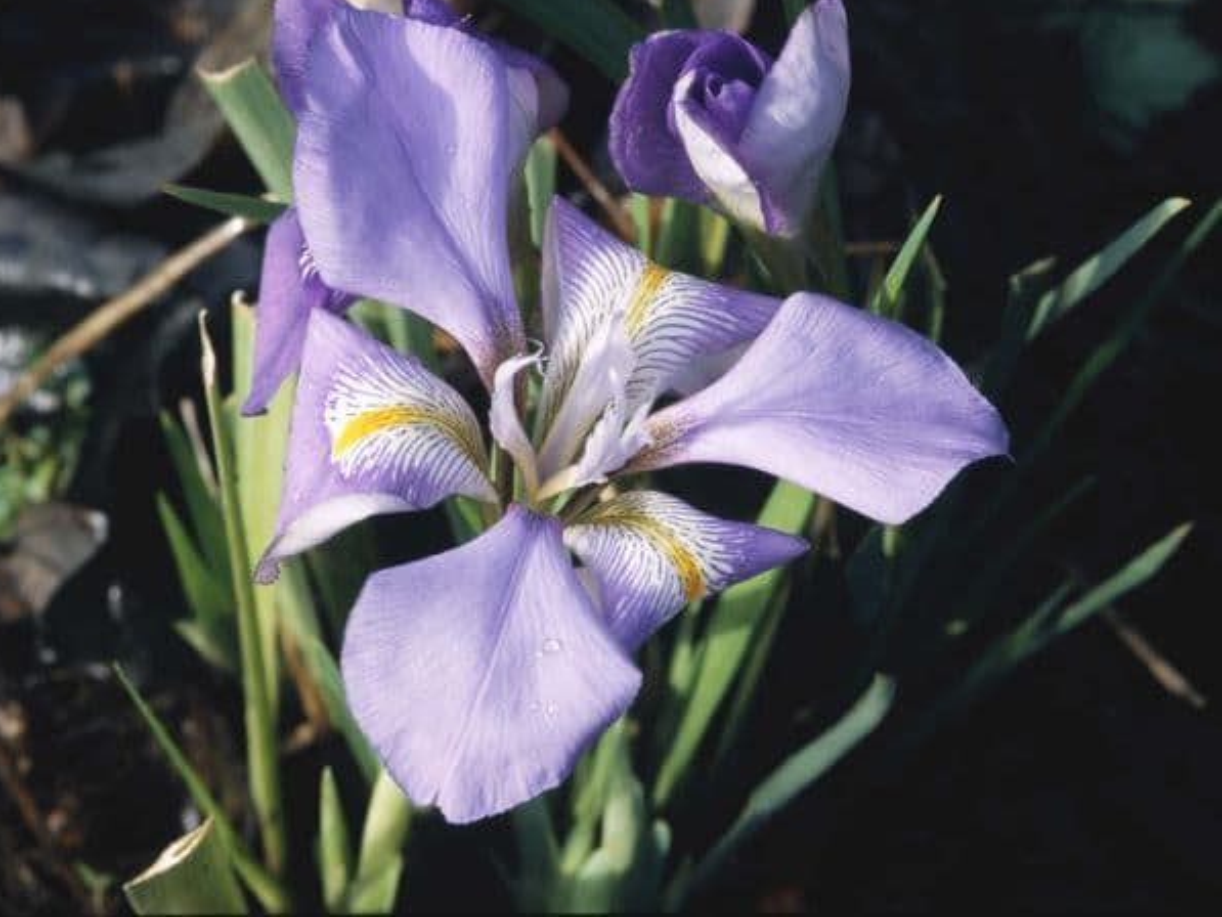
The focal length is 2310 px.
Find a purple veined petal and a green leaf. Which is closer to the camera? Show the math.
Purple veined petal: pixel (836, 412), depth: about 21.9 cm
Green leaf: pixel (729, 641), depth: about 25.6 cm
Compare the depths: 21.9 < 25.6
Closer: purple veined petal
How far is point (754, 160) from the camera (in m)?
0.22
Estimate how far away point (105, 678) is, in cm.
32.0
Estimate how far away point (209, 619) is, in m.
0.29
